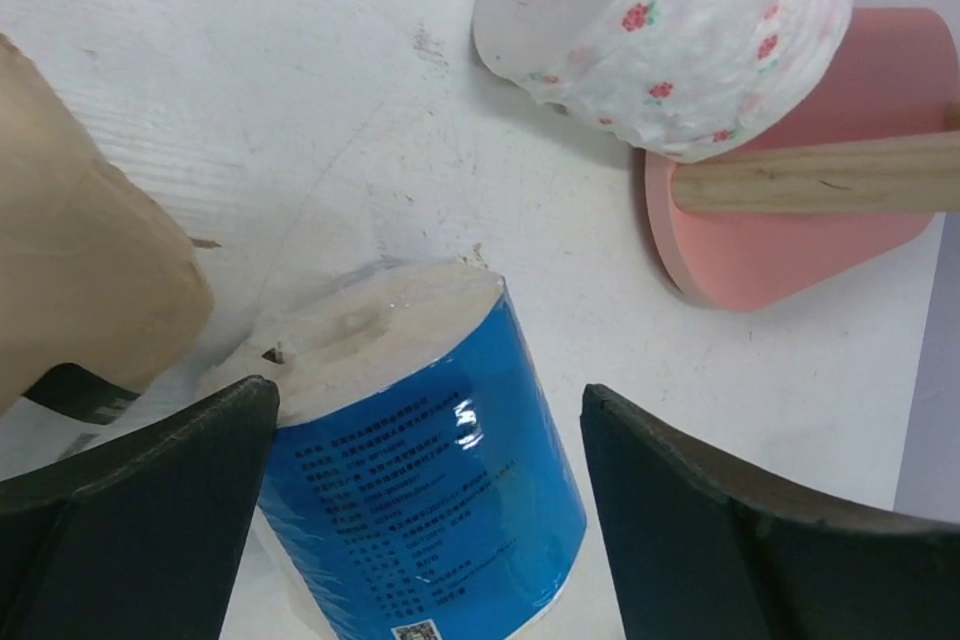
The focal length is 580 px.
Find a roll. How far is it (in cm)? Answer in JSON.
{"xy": [423, 507], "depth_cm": 16.0}
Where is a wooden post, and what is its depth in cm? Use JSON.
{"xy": [942, 172], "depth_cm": 21.4}
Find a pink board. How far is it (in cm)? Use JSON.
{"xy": [746, 259], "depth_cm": 35.5}
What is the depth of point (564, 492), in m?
0.194
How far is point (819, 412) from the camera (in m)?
0.499
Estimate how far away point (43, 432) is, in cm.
19.4
